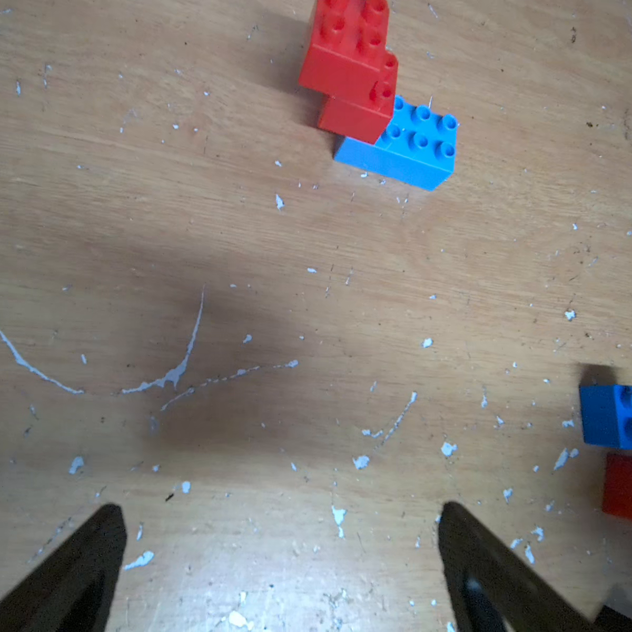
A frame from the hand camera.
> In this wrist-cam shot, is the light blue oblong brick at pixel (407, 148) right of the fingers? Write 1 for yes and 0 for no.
1
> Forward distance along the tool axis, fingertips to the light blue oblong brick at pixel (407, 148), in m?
Around 0.146 m to go.
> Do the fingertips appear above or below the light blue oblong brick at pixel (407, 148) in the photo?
In the photo, the fingertips are below the light blue oblong brick at pixel (407, 148).
